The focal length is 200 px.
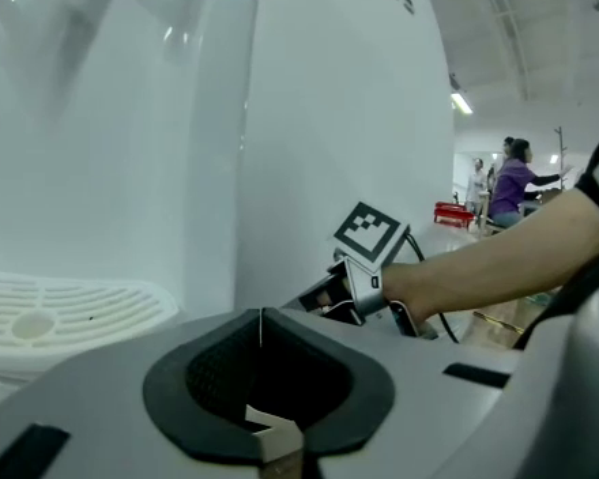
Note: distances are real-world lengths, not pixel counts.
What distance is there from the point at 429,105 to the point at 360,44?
1.376 ft

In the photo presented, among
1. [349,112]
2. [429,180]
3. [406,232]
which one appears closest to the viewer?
[406,232]

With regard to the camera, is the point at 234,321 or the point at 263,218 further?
the point at 263,218

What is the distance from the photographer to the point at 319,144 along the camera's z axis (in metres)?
0.42

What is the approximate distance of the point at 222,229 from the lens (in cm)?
34.2

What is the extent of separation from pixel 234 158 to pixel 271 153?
0.07 m

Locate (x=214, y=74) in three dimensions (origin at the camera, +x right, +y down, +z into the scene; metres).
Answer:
(-0.138, -0.286, 0.267)

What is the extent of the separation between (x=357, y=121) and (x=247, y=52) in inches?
12.09

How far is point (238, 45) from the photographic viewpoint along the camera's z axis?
0.27 meters

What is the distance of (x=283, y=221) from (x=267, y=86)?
272mm

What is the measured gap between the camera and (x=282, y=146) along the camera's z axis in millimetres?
375

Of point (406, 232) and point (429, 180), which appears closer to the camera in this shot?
point (406, 232)

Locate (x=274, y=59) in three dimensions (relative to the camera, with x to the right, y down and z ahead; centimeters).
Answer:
(-3.7, -35.9, 31.8)

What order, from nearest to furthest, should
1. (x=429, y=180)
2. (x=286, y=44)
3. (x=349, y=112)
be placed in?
1. (x=286, y=44)
2. (x=349, y=112)
3. (x=429, y=180)

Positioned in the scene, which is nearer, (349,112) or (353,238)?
(353,238)

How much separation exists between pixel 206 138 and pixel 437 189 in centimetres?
89.3

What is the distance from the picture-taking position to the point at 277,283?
0.44 meters

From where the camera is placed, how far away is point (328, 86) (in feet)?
1.31

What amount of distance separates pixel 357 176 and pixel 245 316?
0.48m

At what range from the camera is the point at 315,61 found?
0.37 metres

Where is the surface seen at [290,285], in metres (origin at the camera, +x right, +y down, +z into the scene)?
(-0.019, 0.104, 0.465)

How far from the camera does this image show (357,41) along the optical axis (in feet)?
1.37

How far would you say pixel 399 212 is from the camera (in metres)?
0.65
